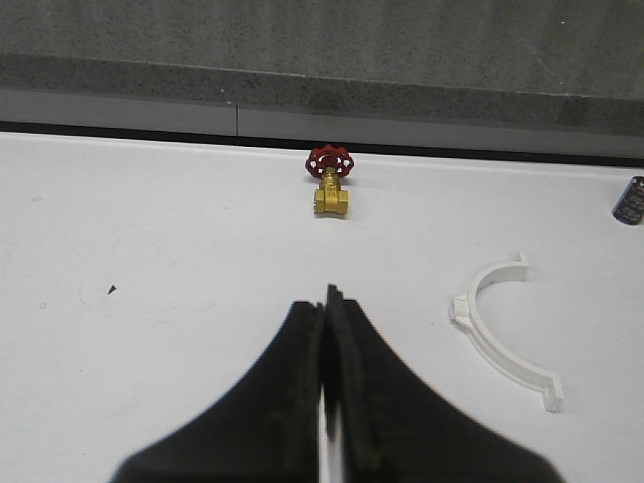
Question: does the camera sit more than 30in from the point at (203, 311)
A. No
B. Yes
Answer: A

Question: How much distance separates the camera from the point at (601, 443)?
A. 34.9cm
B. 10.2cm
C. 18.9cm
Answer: A

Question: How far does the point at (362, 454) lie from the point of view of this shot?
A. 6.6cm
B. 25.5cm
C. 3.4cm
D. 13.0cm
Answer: A

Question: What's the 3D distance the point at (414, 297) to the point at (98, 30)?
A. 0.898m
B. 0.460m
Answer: B

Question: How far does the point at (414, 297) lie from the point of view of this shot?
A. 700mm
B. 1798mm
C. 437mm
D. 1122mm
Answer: C

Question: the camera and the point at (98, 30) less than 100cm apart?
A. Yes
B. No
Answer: A

